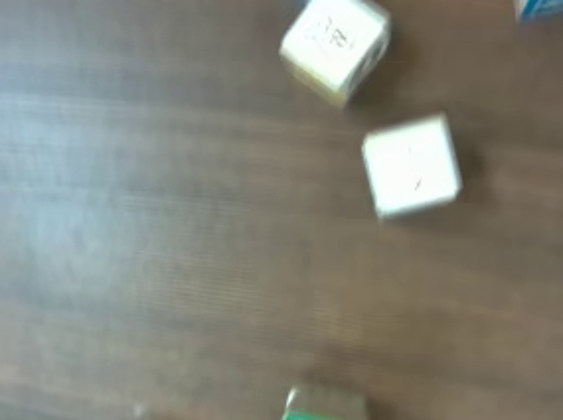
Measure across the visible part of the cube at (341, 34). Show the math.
Physical span: about 3.8 cm
Endpoints: (307, 82), (366, 1)
Apparent span = sqrt((366 - 307)^2 + (82 - 1)^2) = 100 px
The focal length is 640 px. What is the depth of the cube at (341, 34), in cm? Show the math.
Depth = focal length * physical span / apparent span = 640 * 3.8 / 100 = 24.3 cm
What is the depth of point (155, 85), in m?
0.29
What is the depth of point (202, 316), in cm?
29.5
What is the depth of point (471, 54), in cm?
26.6
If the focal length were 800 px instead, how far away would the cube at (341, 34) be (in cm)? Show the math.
Depth = focal length * physical span / apparent span = 800 * 3.8 / 100 = 30.4 cm
